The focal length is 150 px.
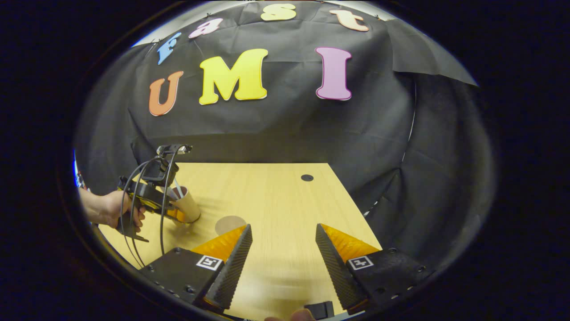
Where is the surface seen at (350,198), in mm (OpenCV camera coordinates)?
(233, 140, 466)

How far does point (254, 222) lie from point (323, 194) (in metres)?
0.27

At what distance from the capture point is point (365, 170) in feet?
2.24

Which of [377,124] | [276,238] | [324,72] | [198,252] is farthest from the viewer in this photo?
[377,124]

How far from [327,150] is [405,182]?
0.49 m

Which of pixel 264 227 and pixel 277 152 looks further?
pixel 277 152

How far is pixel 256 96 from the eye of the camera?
0.58m

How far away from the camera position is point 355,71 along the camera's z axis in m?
0.46

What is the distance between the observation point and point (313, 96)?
0.55m

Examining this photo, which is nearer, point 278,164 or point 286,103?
point 286,103

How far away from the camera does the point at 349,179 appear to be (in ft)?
2.40

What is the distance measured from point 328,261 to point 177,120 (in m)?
0.88

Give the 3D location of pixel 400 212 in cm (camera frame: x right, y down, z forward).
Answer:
(64.6, 31.0, 56.9)

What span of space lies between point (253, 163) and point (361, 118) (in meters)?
0.60

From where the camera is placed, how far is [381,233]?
67.8cm

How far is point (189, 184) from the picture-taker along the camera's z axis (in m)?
0.51

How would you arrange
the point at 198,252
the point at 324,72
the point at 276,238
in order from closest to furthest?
the point at 198,252, the point at 276,238, the point at 324,72

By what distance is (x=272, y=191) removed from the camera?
512 mm

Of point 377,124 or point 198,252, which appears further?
point 377,124

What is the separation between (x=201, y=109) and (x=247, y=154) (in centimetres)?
37.7

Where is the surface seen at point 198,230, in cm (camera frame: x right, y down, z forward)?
(-24.0, 20.6, 30.1)

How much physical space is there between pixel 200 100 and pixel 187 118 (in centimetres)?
12.6

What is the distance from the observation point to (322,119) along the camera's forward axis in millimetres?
610
